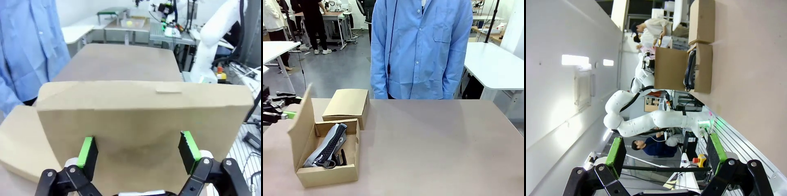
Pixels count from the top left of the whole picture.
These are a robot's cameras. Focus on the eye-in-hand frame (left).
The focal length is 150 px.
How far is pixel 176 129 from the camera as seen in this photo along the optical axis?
13.3 centimetres

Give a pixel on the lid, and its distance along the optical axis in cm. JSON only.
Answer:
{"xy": [138, 106], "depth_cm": 12.3}

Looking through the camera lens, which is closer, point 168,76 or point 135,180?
point 135,180

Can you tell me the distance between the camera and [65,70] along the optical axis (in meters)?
0.680

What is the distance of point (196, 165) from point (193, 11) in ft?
7.403

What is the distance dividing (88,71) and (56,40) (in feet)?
0.806

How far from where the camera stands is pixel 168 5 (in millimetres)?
717

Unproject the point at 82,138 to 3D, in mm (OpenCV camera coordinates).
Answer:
(-45, 36, 131)

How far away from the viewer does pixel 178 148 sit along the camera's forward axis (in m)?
0.143

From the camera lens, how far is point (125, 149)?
13.9 centimetres

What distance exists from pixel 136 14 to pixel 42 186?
2.932 m

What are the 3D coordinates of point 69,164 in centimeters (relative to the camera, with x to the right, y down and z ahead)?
(-4.4, 4.7, 9.4)

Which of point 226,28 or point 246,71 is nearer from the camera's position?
point 226,28

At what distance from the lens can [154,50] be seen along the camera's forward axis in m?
0.893

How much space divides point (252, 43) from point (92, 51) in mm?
3303

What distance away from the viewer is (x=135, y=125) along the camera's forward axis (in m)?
0.128

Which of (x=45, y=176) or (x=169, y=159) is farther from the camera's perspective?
(x=169, y=159)

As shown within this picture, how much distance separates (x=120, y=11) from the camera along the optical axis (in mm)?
1698
